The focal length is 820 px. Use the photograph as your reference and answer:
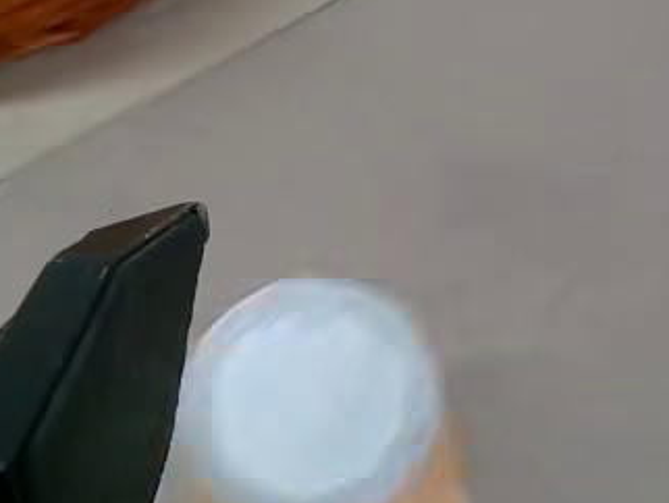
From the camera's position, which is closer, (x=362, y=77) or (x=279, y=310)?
(x=279, y=310)

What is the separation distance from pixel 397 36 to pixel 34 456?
306 millimetres

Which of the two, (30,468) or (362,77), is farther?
(362,77)

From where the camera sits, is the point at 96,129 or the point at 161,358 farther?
the point at 96,129

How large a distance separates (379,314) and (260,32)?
21.4 cm

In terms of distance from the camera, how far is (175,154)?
12.30 inches

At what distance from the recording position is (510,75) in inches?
12.82

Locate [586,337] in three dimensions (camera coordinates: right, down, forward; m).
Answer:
(0.079, 0.027, 0.252)

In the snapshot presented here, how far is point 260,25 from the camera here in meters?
0.354

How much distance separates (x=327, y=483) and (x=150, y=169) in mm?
184

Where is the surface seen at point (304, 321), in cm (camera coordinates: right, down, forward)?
(-0.6, 1.4, 17.2)

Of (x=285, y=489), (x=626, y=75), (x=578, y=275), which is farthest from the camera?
(x=626, y=75)

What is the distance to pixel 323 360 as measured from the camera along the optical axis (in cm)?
16.7

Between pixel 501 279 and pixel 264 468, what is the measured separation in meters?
0.134

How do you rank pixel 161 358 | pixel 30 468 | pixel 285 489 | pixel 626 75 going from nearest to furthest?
1. pixel 30 468
2. pixel 161 358
3. pixel 285 489
4. pixel 626 75

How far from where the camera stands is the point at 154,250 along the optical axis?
0.282ft

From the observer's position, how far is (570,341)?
25.2 cm

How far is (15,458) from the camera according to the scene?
2.44 inches

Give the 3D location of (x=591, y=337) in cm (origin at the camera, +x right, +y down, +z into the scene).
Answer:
(8.0, 2.7, 25.2)

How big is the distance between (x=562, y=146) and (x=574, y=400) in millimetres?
104

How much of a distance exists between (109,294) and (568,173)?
24.4cm

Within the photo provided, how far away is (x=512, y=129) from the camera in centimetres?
30.8

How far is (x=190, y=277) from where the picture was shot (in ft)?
0.319
